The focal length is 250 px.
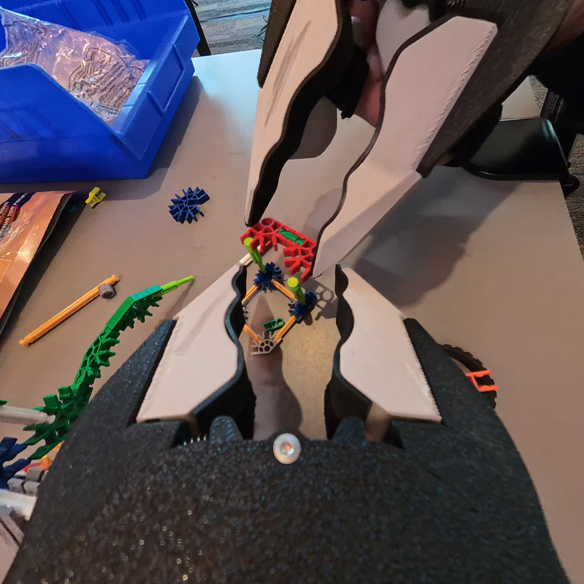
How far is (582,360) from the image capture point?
134 millimetres

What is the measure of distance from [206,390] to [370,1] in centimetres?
16.0

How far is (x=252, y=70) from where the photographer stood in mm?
302

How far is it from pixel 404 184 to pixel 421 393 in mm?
73

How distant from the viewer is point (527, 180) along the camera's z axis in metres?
0.18

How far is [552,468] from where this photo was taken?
119 millimetres

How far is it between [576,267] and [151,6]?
46.5 cm

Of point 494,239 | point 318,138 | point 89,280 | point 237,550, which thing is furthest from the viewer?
point 89,280

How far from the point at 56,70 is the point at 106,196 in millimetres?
142

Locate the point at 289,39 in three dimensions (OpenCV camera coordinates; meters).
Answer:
(-0.001, -0.105, 0.102)

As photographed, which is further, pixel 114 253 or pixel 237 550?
pixel 114 253

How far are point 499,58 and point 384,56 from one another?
52 mm

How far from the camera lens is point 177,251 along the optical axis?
0.690ft

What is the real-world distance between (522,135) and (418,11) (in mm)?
171

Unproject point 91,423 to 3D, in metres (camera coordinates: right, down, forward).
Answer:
(-0.049, 0.032, 0.060)

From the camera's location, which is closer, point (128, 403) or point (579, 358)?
point (128, 403)

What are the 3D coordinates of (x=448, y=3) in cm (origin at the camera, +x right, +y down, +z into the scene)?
(5.0, -9.3, 7.9)

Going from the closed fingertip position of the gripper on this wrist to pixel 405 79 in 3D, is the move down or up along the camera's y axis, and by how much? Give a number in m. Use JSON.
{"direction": "up", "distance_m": 0.057}

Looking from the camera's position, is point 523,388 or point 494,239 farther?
point 494,239

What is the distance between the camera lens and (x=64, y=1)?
0.911 ft

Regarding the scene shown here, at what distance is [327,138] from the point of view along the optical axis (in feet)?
0.50

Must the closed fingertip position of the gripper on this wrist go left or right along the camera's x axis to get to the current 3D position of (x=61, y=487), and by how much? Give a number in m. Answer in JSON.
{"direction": "left", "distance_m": 0.046}

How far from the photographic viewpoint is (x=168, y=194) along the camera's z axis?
0.787 ft

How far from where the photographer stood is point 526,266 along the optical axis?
6.23 inches

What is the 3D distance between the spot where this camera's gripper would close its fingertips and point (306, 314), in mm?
37

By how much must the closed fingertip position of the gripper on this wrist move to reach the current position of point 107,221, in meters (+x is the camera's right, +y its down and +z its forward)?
(-0.181, -0.053, 0.088)

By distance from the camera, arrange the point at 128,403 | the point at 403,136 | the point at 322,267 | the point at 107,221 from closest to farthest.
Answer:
the point at 128,403 < the point at 403,136 < the point at 322,267 < the point at 107,221
